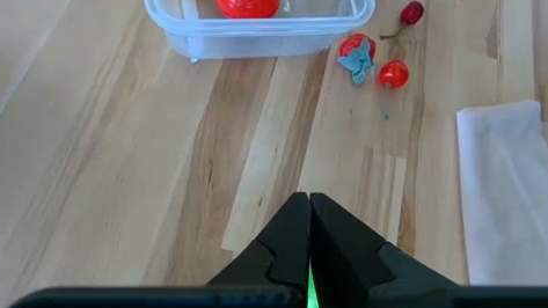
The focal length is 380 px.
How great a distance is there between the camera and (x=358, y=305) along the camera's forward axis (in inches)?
2.49

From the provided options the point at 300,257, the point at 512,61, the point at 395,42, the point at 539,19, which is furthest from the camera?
the point at 539,19

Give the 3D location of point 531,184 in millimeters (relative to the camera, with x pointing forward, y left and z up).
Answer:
(330, -231, -28)

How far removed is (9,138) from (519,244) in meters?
0.397

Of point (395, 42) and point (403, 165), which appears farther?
point (395, 42)

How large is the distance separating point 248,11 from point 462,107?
21.8cm

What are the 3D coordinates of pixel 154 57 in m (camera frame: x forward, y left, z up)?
(0.301, 0.096, 0.078)

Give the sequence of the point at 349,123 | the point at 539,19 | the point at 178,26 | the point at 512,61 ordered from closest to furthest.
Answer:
the point at 178,26, the point at 349,123, the point at 512,61, the point at 539,19

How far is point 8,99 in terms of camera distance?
0.267m

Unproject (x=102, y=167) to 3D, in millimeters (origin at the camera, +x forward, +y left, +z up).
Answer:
(265, 120, -9)

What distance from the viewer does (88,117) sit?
27.5 centimetres

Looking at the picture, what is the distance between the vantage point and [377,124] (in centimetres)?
32.4

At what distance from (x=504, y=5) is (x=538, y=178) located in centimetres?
20.8

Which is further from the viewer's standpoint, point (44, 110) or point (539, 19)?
point (539, 19)

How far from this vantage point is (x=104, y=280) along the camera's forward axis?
242 millimetres

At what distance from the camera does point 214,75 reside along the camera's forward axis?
0.307 meters

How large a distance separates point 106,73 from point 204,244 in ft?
0.496

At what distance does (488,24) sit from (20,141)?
450mm

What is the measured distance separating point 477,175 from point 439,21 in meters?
0.167

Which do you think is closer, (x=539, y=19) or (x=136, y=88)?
(x=136, y=88)

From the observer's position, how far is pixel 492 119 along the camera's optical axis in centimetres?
34.7

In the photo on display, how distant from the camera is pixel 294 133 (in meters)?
0.305

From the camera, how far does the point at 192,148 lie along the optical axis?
0.283 m
